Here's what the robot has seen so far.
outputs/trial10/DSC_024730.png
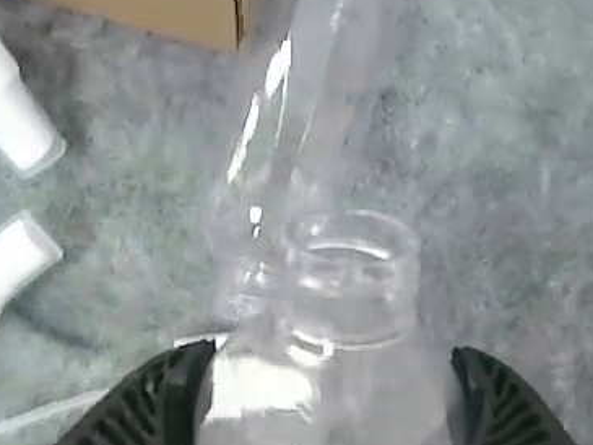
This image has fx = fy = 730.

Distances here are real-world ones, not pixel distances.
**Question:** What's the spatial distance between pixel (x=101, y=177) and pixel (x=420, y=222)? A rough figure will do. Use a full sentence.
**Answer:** The actual distance between pixel (x=101, y=177) and pixel (x=420, y=222) is close to 100 mm.

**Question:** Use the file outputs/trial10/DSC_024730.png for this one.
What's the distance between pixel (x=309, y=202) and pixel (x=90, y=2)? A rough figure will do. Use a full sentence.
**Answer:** Between pixel (x=309, y=202) and pixel (x=90, y=2), the distance is 88 mm.

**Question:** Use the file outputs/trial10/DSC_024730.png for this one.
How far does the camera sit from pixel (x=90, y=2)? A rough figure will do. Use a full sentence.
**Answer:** The range from the camera to pixel (x=90, y=2) is 224 mm.

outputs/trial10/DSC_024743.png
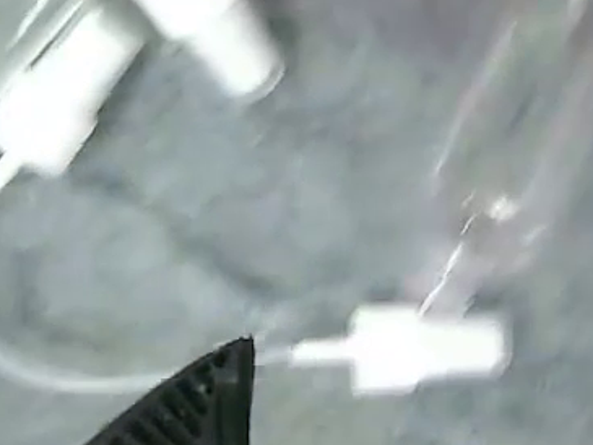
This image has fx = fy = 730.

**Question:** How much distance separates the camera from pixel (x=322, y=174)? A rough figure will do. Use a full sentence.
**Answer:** Relative to the camera, pixel (x=322, y=174) sits at a depth of 207 mm.

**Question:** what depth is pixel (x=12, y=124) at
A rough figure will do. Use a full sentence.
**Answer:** The depth of pixel (x=12, y=124) is 193 mm.

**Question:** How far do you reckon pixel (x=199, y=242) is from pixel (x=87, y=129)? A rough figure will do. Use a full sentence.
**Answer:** The actual distance between pixel (x=199, y=242) and pixel (x=87, y=129) is close to 43 mm.

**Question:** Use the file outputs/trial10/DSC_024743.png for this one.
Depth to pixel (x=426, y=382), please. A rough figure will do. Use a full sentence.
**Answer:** The depth of pixel (x=426, y=382) is 213 mm.

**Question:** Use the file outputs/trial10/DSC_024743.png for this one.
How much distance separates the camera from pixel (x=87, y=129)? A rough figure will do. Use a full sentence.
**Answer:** The camera is separated from pixel (x=87, y=129) by 202 mm.

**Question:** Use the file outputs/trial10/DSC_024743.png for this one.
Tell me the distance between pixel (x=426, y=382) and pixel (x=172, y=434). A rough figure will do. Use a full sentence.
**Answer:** From pixel (x=426, y=382) to pixel (x=172, y=434) it is 126 mm.

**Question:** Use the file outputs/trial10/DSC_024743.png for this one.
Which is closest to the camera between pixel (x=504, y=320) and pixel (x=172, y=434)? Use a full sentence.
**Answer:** For pixel (x=504, y=320) versus pixel (x=172, y=434), closer to the camera is pixel (x=172, y=434).

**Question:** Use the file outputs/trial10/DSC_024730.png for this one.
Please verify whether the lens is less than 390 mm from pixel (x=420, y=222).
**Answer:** Yes

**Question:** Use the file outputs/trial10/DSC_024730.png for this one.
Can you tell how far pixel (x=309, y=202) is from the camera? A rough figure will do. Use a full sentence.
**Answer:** The camera is separated from pixel (x=309, y=202) by 230 mm.

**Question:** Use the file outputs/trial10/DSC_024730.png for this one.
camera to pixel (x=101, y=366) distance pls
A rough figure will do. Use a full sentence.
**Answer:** The z-distance from the camera to pixel (x=101, y=366) is 219 mm.

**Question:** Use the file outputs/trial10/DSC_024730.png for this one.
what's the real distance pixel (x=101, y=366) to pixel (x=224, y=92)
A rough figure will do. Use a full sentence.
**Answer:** Pixel (x=224, y=92) lies at a distance from pixel (x=101, y=366) of about 92 mm.

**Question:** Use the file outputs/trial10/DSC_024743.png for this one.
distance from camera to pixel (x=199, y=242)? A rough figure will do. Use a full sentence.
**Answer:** By my estimate, pixel (x=199, y=242) is 212 mm from the camera.

